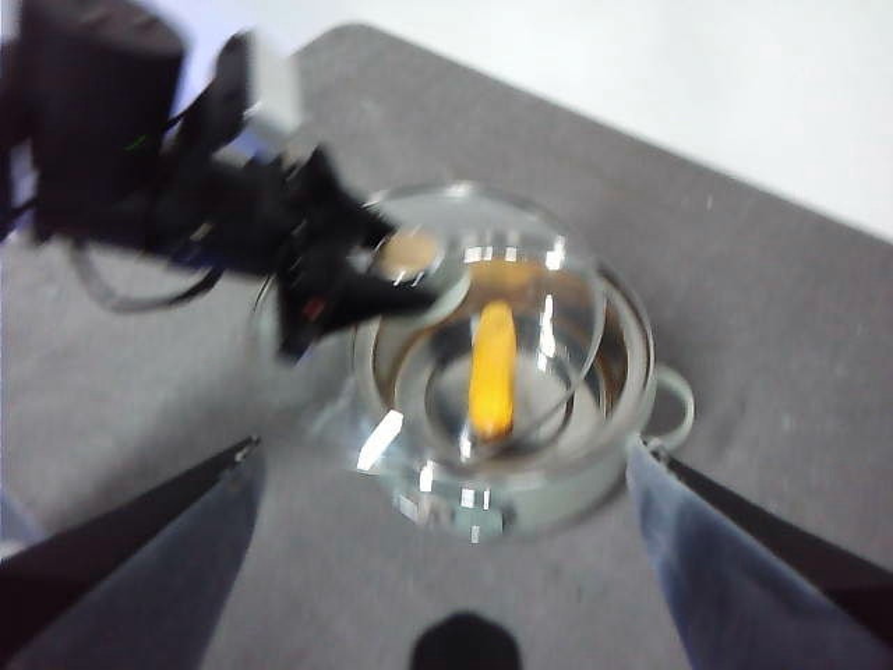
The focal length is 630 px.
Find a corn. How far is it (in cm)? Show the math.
Position in the image: (493, 371)
Opposite edges: (469, 369), (514, 372)
Apparent size = sqrt((514 - 469)**2 + (372 - 369)**2) = 45 px
True size ~ 3.8 cm
Depth = focal length * true size / apparent size = 630 * 3.8 / 45 = 53.2 cm
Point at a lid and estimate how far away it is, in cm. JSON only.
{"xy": [560, 321], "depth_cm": 55.6}
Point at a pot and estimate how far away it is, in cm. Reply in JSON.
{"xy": [560, 482], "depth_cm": 42.8}
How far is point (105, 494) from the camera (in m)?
0.58
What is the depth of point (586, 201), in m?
0.74
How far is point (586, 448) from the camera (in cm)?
43.7
